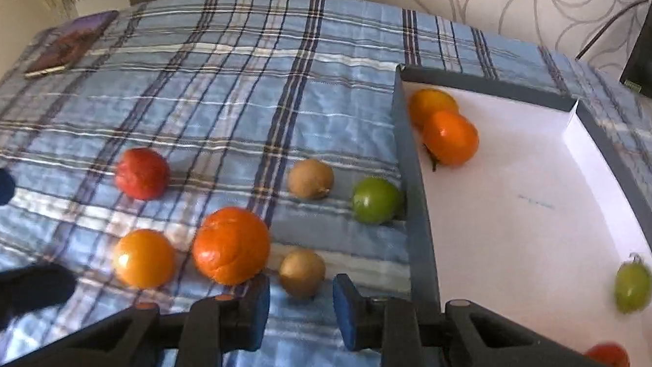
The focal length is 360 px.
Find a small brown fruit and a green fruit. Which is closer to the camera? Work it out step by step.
Small brown fruit: at (302, 273), depth ≈ 16.6 cm
Green fruit: at (377, 200), depth ≈ 19.4 cm
Depths: 16.6 < 19.4
Answer: small brown fruit
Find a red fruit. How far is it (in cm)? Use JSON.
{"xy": [142, 173], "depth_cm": 20.0}
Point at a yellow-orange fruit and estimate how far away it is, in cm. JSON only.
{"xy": [145, 258], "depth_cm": 16.4}
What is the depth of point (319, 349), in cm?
15.4
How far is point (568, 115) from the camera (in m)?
0.247
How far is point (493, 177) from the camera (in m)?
0.225
